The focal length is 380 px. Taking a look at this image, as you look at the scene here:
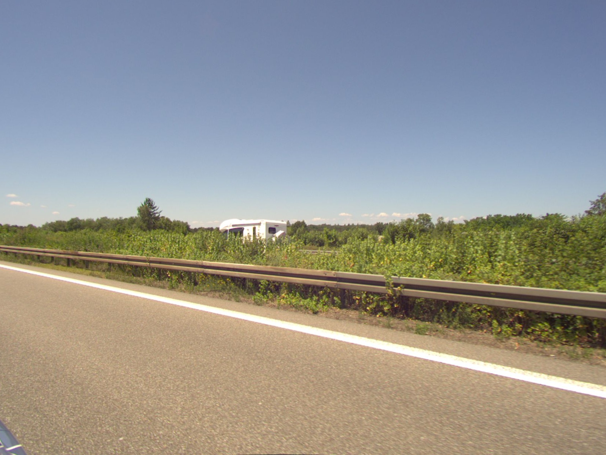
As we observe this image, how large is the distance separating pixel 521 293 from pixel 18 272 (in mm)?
16475

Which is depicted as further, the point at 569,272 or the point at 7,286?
the point at 7,286

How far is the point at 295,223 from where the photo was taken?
24.8 m

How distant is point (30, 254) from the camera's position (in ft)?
59.0

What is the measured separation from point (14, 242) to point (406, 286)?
81.3ft

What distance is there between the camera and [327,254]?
8812 millimetres

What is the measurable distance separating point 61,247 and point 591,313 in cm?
2083

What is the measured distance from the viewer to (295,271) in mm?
7455

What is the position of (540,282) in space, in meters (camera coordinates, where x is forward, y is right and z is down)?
(5.21, 3.15, 0.71)

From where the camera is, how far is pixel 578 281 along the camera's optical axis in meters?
5.72

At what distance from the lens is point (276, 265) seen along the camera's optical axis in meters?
8.60

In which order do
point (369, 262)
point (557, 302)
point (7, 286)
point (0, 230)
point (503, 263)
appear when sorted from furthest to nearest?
point (0, 230), point (7, 286), point (369, 262), point (503, 263), point (557, 302)

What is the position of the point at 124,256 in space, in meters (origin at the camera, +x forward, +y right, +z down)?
(11.92, -5.79, 0.90)

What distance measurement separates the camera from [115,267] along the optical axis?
13730 millimetres

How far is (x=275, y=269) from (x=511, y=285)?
4150 mm

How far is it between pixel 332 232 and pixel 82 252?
28.1 meters

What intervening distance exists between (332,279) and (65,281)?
8836 mm

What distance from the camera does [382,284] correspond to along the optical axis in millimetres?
6362

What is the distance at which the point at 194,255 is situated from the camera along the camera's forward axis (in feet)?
37.6

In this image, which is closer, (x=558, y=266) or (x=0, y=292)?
(x=558, y=266)

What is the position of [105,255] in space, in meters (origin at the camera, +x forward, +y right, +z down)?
(13.95, -7.49, 1.02)

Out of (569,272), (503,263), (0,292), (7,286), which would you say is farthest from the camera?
(7,286)

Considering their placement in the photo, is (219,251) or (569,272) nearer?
(569,272)
